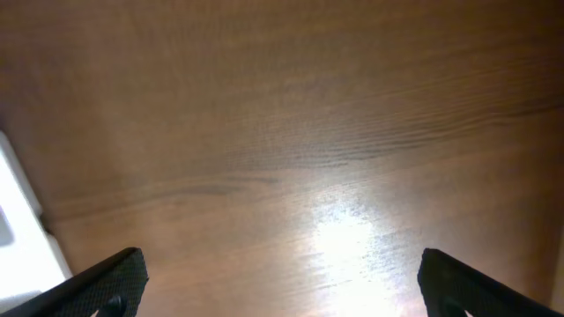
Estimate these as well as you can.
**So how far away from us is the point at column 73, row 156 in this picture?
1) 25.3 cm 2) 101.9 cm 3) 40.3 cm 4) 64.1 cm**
1

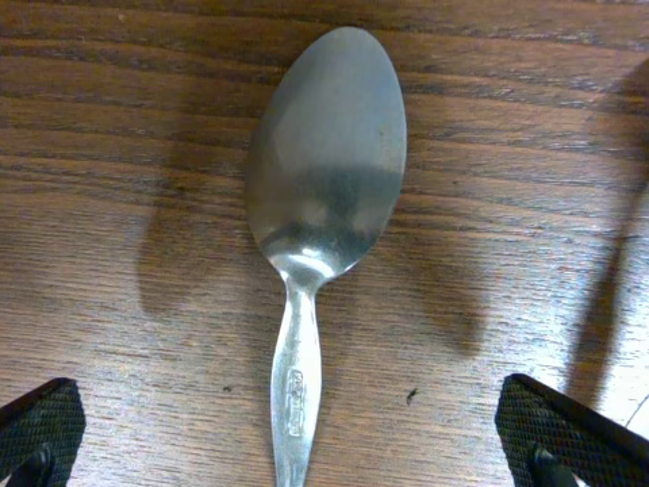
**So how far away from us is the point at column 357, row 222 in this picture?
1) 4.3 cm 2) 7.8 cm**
2

